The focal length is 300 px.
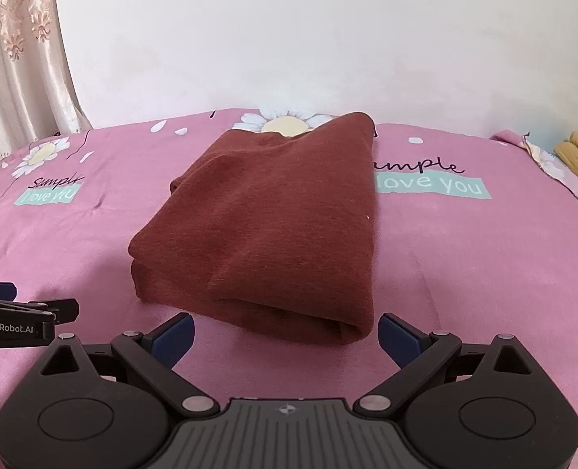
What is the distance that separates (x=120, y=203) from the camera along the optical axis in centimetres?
36.4

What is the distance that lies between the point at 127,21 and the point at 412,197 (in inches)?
23.22

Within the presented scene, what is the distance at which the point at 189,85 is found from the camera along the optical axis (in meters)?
0.511

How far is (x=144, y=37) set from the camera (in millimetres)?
437

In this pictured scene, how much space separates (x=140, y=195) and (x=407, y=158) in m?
0.374

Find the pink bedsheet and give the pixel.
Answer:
(460, 263)

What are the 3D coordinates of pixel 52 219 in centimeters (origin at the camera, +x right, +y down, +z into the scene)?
(-35.8, -2.8, 35.3)

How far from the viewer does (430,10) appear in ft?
1.236

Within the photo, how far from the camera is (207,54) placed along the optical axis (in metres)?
0.471

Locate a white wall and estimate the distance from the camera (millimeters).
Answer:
(300,42), 452 millimeters

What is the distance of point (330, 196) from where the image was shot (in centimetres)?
22.8

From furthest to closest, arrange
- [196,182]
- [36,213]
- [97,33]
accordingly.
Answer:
[97,33] → [36,213] → [196,182]

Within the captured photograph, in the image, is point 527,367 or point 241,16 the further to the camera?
point 241,16

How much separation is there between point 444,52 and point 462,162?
0.231m

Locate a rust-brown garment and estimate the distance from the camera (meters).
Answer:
(275, 227), 0.206 meters

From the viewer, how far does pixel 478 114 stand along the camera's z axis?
0.493 metres

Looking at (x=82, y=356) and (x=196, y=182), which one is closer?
(x=82, y=356)

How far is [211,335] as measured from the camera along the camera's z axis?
21.1cm

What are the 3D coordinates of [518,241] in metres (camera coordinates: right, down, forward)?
(0.254, 0.004, 0.264)

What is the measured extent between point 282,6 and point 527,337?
1.851ft
